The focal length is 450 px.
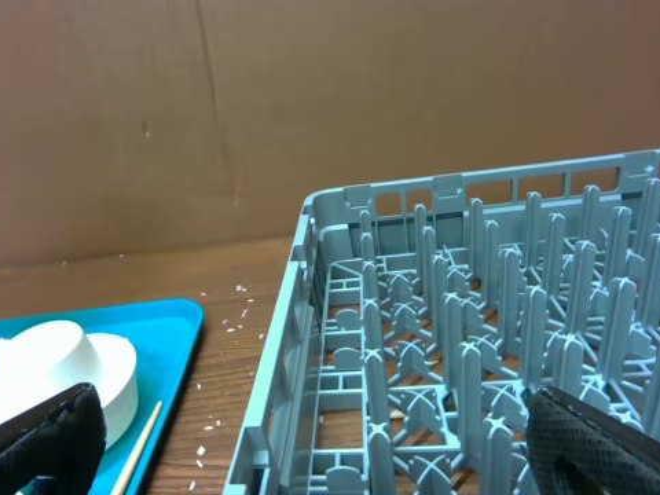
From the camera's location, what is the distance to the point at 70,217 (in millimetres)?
644

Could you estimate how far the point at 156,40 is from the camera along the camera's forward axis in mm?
529

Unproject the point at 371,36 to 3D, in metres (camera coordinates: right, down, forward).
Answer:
(0.049, -0.249, 0.526)

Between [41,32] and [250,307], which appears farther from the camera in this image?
[41,32]

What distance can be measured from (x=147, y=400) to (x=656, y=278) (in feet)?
1.340

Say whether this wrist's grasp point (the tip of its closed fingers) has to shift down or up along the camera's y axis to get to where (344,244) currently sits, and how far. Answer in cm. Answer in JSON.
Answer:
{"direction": "up", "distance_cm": 3.8}

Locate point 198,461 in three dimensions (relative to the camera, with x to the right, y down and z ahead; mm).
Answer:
(-92, 150, 308)

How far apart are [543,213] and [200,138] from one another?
0.425 m

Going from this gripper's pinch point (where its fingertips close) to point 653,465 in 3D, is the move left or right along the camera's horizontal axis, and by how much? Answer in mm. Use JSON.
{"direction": "right", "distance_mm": 49}

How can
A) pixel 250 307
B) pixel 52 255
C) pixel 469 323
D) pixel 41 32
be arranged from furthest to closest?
pixel 52 255
pixel 41 32
pixel 250 307
pixel 469 323

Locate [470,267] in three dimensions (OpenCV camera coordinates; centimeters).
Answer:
(14.5, 2.0, 46.5)

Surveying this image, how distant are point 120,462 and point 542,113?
58.4cm

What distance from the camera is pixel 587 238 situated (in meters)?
0.437

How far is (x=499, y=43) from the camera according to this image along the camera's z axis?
1.737 feet

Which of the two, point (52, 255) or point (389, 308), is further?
point (52, 255)

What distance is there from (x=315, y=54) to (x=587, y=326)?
0.409 metres

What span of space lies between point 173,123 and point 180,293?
0.225 metres

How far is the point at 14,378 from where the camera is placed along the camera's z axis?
0.291 meters

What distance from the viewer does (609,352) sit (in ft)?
1.000

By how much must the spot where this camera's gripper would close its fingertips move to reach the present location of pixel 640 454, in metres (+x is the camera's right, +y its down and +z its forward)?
(0.049, -0.004, -0.028)

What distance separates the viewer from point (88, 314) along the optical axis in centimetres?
48.6

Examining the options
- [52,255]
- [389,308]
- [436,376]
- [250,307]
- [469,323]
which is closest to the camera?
[436,376]

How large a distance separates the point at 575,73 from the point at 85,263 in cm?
71.7

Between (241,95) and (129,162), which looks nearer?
(241,95)

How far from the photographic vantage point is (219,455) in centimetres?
31.1

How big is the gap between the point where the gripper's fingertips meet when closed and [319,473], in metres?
0.211

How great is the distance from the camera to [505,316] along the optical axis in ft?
1.170
